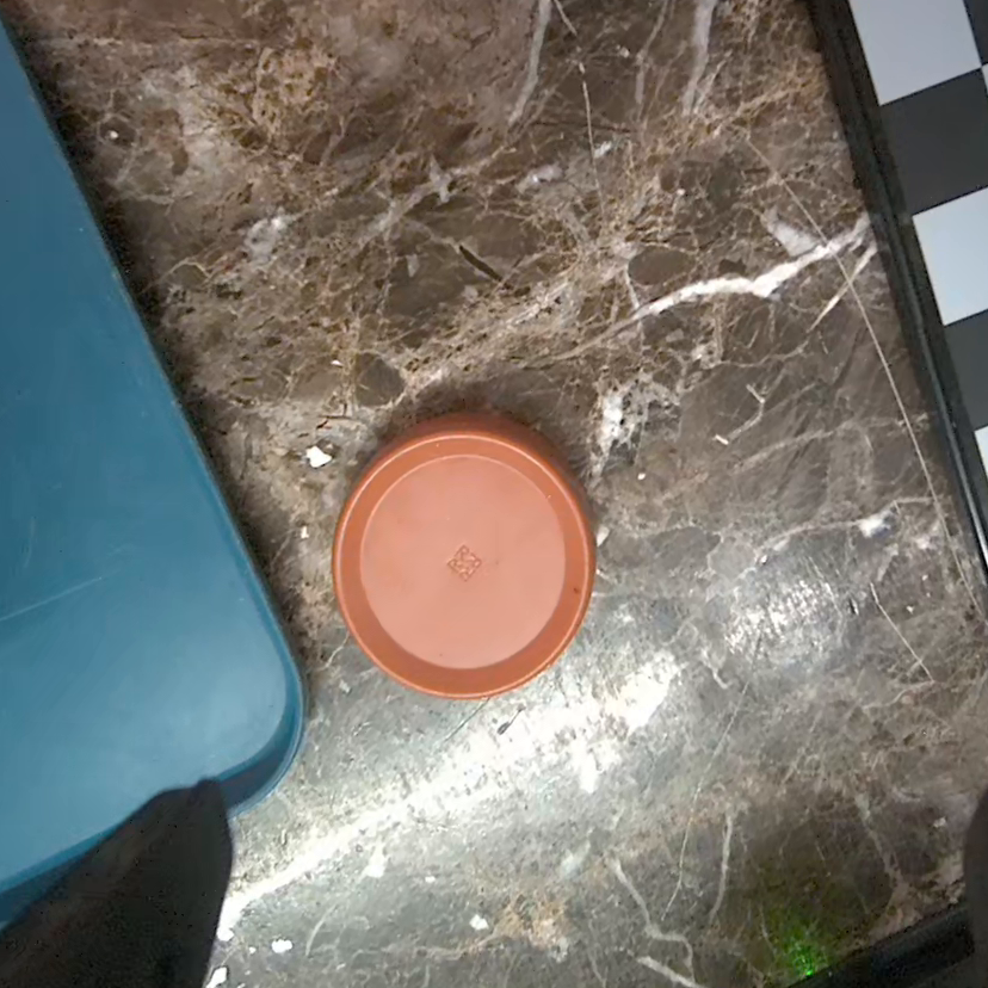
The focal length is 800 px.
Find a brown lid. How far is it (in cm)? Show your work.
Pixel: (463, 543)
Edges: (413, 431), (512, 687)
Span in pixels = √((512 - 413)² + (687 - 431)²) = 274 px
Physical span ≈ 8.0 cm
Distance = focal length × physical span / span in pixels = 800 × 8.0 / 274 = 23.4 cm
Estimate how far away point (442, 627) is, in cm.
24.8
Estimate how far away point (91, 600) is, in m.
0.255
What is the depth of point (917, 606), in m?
0.273
